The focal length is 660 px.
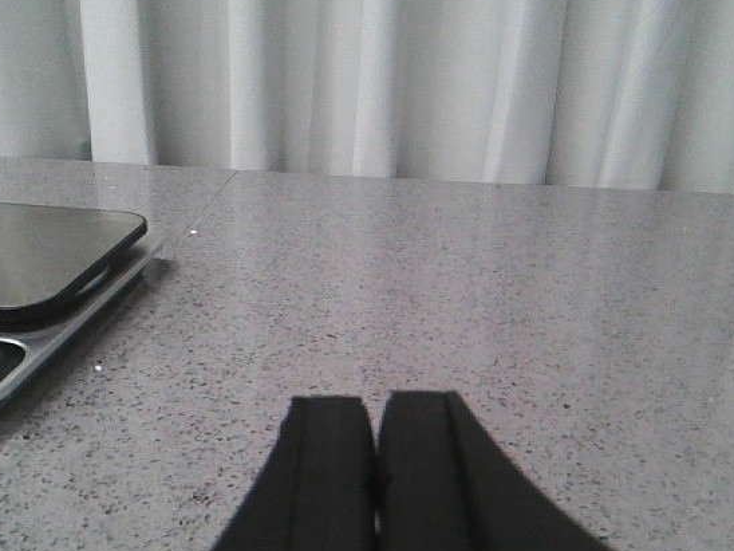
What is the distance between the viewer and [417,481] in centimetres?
8.5

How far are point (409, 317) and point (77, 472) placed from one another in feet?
0.654

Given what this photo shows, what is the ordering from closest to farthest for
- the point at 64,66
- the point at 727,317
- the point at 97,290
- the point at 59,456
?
the point at 59,456
the point at 97,290
the point at 727,317
the point at 64,66

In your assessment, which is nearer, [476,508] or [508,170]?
[476,508]

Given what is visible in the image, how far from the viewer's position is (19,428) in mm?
275

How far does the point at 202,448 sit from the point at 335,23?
1.671 ft

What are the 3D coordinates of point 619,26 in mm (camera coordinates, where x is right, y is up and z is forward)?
(249, 246, 656)

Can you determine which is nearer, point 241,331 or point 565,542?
point 565,542

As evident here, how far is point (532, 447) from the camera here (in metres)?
0.281

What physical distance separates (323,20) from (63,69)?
28.2 centimetres

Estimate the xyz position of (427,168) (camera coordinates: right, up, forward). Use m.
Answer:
(0.067, 0.117, 0.720)

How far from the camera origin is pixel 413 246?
0.506 meters

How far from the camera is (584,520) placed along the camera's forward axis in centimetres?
24.3

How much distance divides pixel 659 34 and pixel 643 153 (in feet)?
0.387

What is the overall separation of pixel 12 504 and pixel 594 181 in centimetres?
63.3

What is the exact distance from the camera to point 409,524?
0.078 meters

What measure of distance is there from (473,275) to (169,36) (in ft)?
1.397

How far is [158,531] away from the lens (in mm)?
227

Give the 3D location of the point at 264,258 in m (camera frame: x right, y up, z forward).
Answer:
(-0.073, 0.012, 0.467)

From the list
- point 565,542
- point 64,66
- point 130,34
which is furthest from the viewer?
point 64,66

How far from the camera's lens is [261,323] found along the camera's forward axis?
373 millimetres

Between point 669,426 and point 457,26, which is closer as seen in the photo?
point 669,426

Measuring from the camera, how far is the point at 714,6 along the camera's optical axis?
0.653 meters
